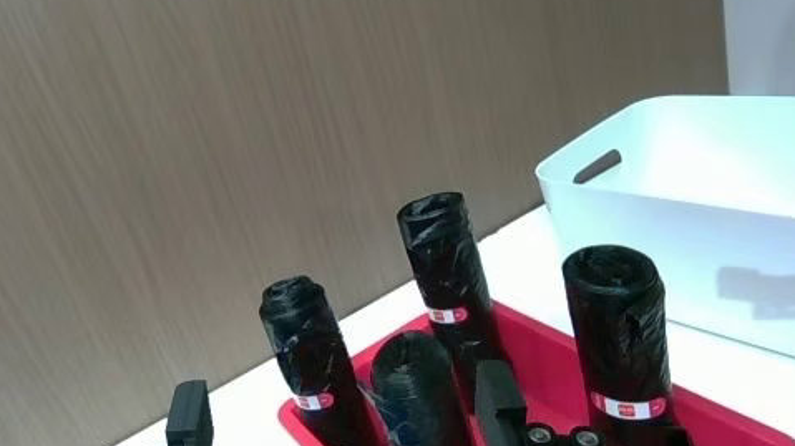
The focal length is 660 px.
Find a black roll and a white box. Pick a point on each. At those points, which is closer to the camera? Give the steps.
Black roll: at (614, 286), depth: about 30.3 cm
White box: at (724, 186), depth: about 61.2 cm
Depths: 30.3 < 61.2
Closer: black roll
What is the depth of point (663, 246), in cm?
47.3
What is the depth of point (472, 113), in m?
0.680
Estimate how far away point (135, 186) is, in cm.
53.8
